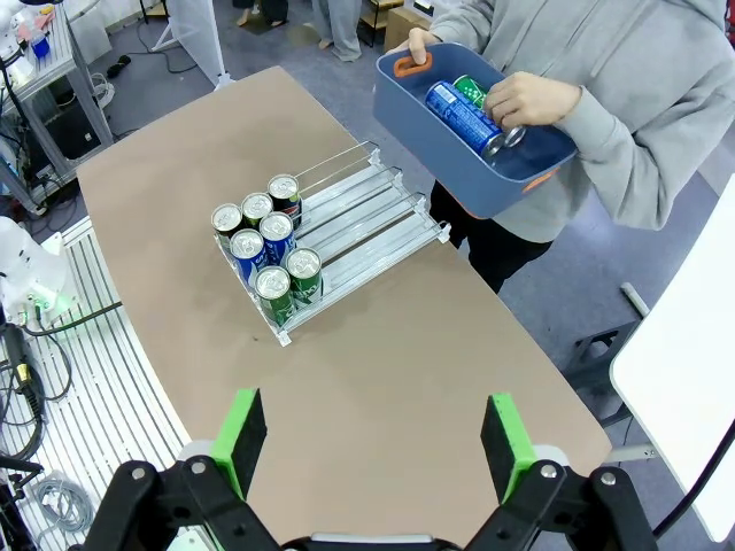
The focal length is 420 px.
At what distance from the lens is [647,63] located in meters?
0.421

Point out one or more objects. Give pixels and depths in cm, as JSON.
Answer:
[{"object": "dispenser", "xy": [351, 230], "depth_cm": 78.2}, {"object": "tub", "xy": [505, 184], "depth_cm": 50.6}]

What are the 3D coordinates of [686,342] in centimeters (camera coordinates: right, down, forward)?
(75.4, 13.3, 75.7)

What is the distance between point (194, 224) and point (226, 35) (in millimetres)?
2347

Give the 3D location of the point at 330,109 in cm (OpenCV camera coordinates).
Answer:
(-19.3, -95.6, 209.2)

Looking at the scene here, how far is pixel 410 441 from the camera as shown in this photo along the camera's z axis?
63.8cm

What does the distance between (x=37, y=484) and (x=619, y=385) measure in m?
1.268

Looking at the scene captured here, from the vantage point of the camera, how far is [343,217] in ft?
2.598

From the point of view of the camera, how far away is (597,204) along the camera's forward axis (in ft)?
6.673

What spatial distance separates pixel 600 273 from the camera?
1855 mm

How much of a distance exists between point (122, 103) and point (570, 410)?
2.675m

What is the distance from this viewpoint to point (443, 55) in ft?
2.044

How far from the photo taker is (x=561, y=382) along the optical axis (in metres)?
0.695

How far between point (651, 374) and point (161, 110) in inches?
99.23

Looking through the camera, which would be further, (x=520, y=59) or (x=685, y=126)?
(x=520, y=59)

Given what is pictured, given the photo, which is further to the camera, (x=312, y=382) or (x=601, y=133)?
(x=312, y=382)

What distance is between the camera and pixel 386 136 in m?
2.051

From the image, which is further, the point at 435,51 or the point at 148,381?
the point at 148,381
